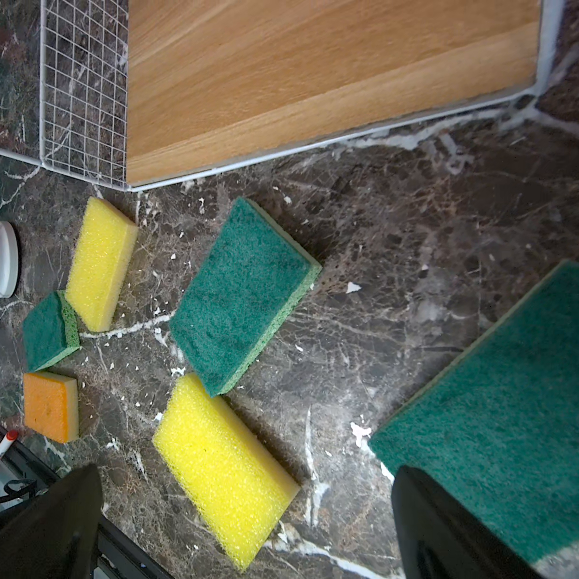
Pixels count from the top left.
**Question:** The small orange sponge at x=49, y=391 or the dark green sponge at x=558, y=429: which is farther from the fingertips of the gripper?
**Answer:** small orange sponge

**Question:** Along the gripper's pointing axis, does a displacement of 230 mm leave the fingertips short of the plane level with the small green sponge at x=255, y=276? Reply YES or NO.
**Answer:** NO

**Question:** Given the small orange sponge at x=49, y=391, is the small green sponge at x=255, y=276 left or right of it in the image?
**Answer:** right

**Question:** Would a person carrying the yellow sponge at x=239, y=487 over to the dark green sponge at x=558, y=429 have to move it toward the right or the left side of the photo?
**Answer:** right

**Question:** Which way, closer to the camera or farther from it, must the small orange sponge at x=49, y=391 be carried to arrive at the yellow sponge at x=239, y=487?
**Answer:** closer

